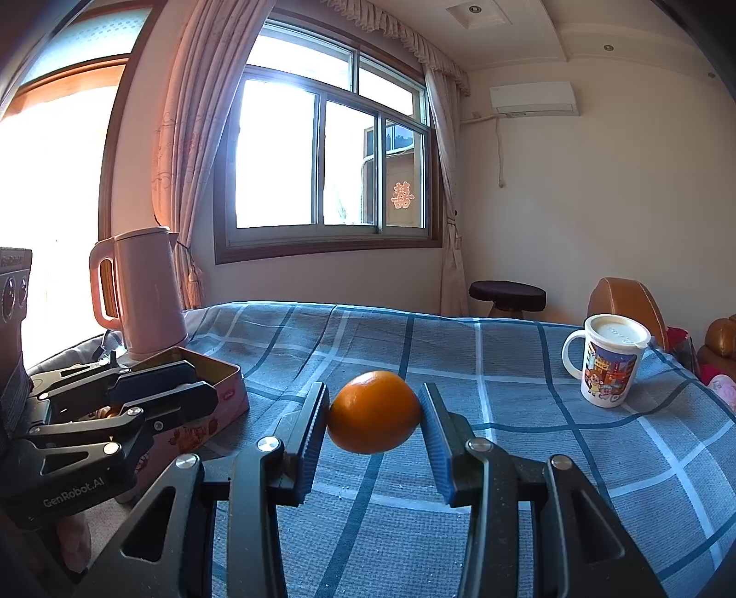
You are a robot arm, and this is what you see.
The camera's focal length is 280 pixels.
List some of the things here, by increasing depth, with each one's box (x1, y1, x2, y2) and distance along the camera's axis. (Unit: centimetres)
pink electric kettle: [89, 226, 187, 361], 38.3 cm
pink curtain: [425, 67, 468, 317], 177.0 cm
dark round stool: [469, 281, 546, 319], 178.2 cm

